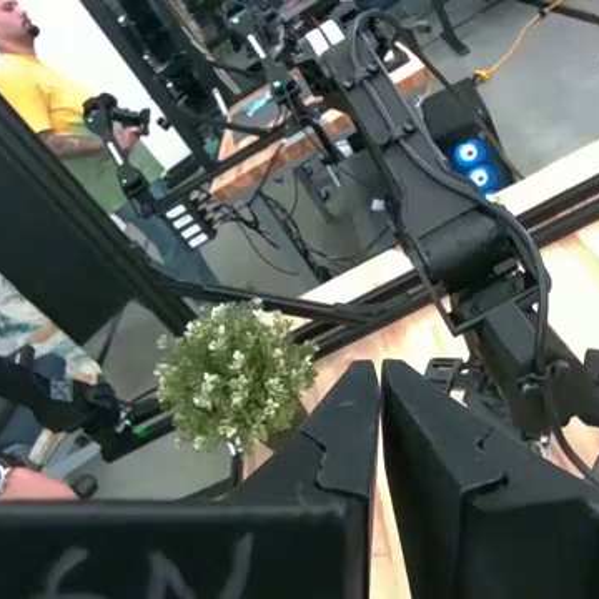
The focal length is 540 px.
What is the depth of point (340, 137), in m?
1.64
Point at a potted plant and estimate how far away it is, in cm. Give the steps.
Pixel: (237, 373)
Edges: (161, 381), (313, 370)
Span in pixels = √((313 − 161)² + (381 − 370)²) = 152 px
True span ≈ 17.4 cm
Depth = focal length × true span / span in pixels = 540 × 17.4 / 152 = 61.8 cm
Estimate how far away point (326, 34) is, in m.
0.49
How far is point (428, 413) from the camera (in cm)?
8.1
